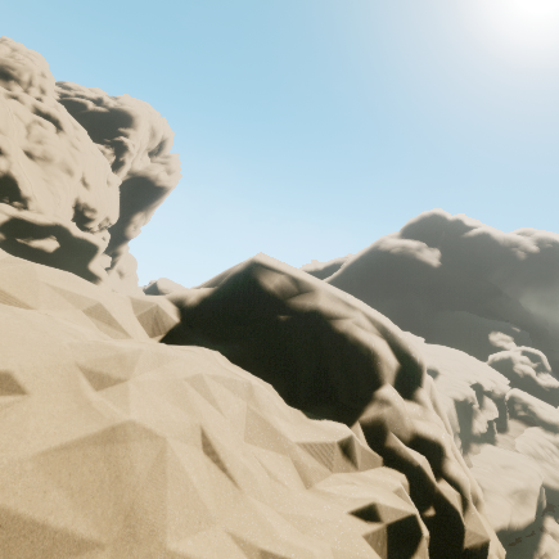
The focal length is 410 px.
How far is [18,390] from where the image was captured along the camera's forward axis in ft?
8.89

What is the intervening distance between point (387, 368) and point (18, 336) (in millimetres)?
4745

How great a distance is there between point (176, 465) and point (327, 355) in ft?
10.6

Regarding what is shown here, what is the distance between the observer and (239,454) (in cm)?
366

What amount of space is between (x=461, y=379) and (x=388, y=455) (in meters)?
36.9

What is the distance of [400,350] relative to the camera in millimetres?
6795

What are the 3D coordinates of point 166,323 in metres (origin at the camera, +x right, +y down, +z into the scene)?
(-1.39, 0.53, 5.52)

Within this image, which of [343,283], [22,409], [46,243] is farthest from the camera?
[343,283]

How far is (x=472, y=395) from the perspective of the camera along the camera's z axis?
36050 millimetres

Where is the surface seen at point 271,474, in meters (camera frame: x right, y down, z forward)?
(-0.03, 1.73, 3.92)

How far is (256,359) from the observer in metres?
5.67

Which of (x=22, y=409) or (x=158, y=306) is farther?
(x=158, y=306)

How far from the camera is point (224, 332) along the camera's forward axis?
5.94m

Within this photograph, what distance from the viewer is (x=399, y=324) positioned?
66012 millimetres

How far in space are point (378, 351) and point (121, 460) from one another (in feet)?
13.8

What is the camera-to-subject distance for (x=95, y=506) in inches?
103

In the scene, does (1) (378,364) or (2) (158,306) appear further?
(1) (378,364)

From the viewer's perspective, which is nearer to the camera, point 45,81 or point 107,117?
point 45,81

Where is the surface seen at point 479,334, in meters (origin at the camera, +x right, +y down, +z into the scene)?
(31.26, 8.54, 61.63)

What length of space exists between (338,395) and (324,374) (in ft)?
1.09

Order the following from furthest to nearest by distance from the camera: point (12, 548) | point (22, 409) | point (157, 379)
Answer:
point (157, 379)
point (22, 409)
point (12, 548)

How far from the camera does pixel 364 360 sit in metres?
6.10

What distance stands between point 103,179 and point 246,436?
5284 centimetres
